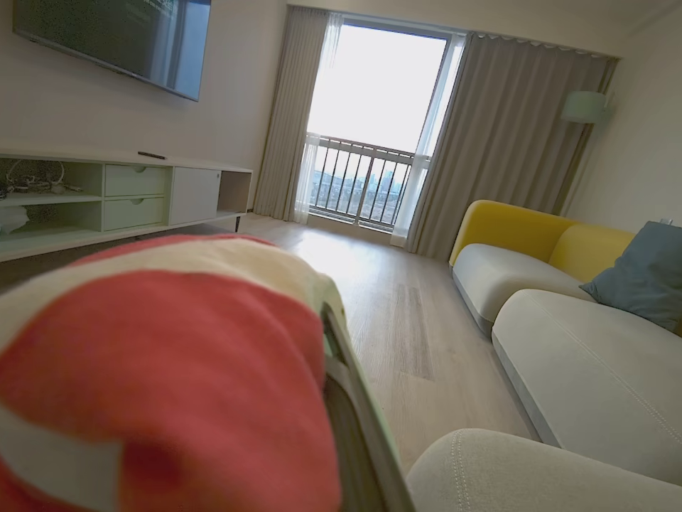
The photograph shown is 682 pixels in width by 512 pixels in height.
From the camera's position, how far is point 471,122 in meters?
3.391

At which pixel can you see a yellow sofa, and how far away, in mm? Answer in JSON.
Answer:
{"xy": [559, 241], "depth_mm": 2601}

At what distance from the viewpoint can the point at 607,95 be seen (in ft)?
10.459

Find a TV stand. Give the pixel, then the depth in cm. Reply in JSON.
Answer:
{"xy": [61, 200], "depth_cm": 116.1}

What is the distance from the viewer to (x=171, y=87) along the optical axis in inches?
74.83

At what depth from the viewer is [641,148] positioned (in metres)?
2.553

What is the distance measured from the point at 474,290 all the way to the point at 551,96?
2.293 metres

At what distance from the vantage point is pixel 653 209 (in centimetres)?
228.7

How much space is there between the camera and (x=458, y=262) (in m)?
2.717

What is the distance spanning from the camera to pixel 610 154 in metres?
2.910

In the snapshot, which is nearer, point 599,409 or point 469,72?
point 599,409

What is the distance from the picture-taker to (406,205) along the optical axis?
3.681 m

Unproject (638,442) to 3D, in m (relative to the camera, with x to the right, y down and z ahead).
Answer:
(0.571, 0.359, 0.721)

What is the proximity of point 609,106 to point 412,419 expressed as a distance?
334.1 cm

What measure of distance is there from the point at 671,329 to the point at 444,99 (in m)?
2.734

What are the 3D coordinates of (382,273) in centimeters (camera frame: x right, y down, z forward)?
(29.1, 12.8, 256.6)

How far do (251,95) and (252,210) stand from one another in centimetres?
115.6

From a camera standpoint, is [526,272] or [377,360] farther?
[526,272]
